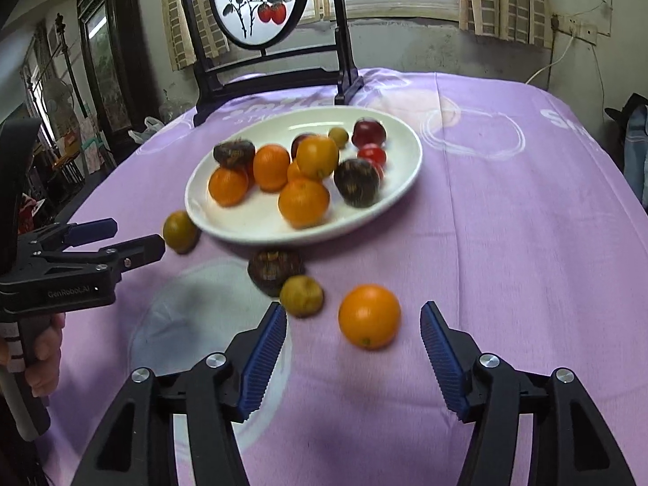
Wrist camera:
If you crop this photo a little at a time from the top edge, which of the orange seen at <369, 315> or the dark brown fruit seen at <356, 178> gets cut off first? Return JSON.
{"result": "the dark brown fruit"}
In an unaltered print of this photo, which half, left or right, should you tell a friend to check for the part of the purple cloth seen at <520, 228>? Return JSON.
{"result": "right"}
